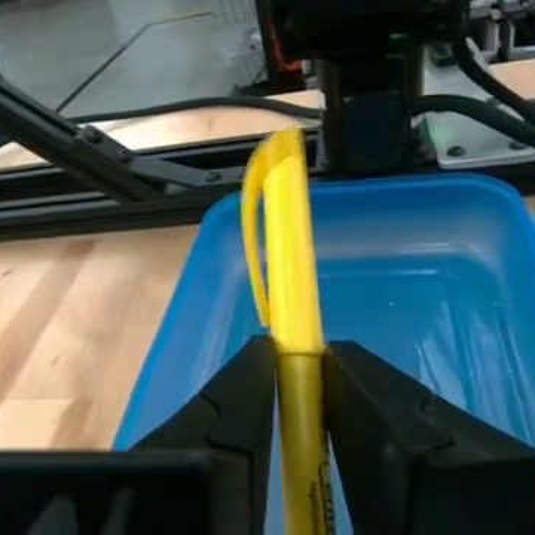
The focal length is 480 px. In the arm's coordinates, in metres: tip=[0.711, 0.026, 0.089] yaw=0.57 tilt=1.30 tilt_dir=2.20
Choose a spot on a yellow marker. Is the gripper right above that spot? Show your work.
Yellow marker: at (284, 164)
Spot straight below the gripper: (296, 352)
Offset right in the picture ≈ 0.004 m
Offset up in the picture ≈ 0.030 m
Picture right, in the arm's axes = (cos(yaw), sin(yaw)) = (cos(0.57), sin(0.57)) = (0.842, 0.540)
Picture up, in the arm's axes = (-sin(yaw), cos(yaw)) = (-0.540, 0.842)
Move = offset right × picture right + offset up × picture up = 0.004 × (0.842, 0.540) + 0.030 × (-0.540, 0.842) = (-0.013, 0.027) m
Target = tip + move = (0.711, 0.026) + (-0.013, 0.027) = (0.698, 0.053) m
Length of the move = √((-0.013)² + 0.027²) = 0.030 m
Lined up (within 0.02 m)? 0.030 ≥ 0.02, so no
